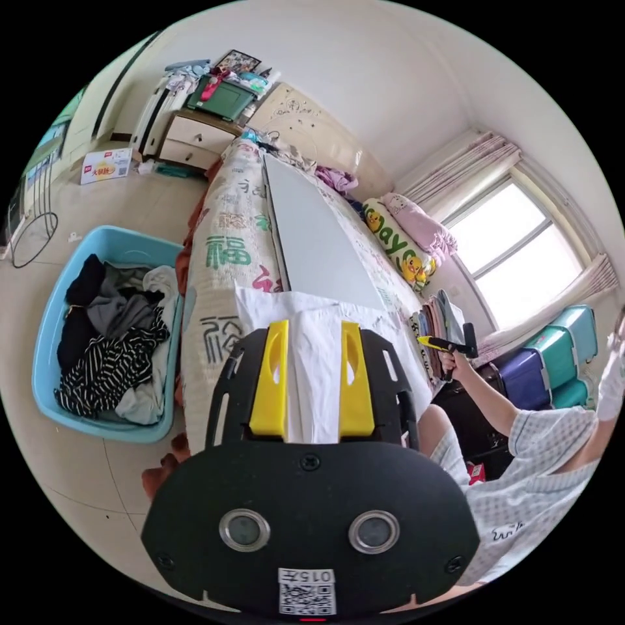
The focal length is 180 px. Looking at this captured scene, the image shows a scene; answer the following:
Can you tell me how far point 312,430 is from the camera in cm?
21.8

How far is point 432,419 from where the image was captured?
0.515 m

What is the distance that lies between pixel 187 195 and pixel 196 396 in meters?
1.368

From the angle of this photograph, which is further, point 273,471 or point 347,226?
point 347,226

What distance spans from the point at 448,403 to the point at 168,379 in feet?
5.010

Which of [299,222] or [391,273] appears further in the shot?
[391,273]

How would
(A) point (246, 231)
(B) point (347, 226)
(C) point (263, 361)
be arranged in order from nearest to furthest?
1. (C) point (263, 361)
2. (A) point (246, 231)
3. (B) point (347, 226)

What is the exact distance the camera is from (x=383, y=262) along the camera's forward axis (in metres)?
1.178

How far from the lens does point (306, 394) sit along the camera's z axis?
9.63 inches

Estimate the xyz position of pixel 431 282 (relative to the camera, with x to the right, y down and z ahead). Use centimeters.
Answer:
(124.8, -38.0, 171.3)

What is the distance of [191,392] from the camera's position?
20.2 cm

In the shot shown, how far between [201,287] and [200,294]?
15 mm

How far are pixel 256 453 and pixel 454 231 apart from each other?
8.673 feet

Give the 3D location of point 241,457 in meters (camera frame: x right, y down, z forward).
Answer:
(-0.023, 0.044, 0.045)

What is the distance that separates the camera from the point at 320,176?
1484 mm

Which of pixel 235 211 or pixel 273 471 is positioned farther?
pixel 235 211

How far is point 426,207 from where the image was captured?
166.4 centimetres

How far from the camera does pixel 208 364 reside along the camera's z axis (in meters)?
0.215

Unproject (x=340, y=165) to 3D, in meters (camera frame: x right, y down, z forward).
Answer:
(0.285, -1.712, 1.614)

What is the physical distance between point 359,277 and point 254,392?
636 mm

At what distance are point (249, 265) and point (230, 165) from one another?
2.126 ft

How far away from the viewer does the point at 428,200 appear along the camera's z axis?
5.381 feet

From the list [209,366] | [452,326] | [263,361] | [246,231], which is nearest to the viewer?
[263,361]
